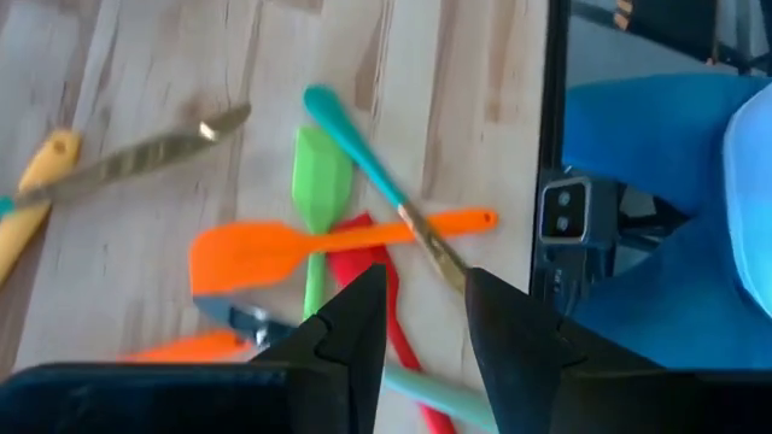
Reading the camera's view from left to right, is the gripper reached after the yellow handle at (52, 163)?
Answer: Yes
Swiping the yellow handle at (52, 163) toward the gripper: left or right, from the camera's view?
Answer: Right
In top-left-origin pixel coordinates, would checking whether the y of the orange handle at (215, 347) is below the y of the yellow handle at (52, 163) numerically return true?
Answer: No
